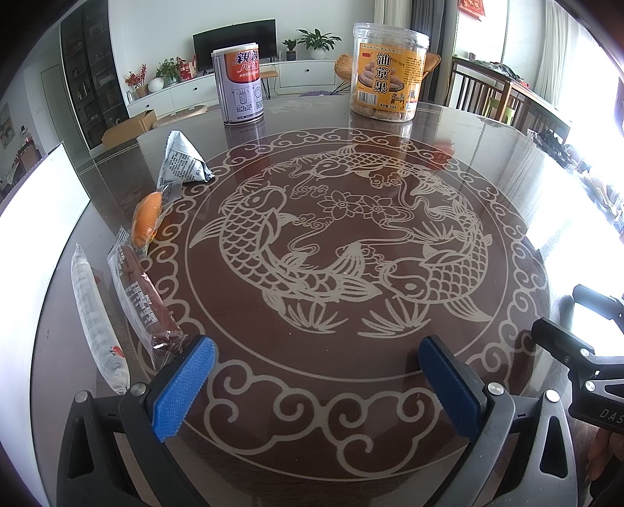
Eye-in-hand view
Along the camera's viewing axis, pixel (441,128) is 31 centimetres out.
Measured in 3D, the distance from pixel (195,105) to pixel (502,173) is 286 centimetres.
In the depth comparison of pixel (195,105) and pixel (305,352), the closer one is pixel (305,352).
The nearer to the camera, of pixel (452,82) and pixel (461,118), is pixel (461,118).
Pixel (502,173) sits 24 centimetres from the camera.
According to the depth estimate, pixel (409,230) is 16 centimetres from the camera.
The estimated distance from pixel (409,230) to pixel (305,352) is 11 centimetres.
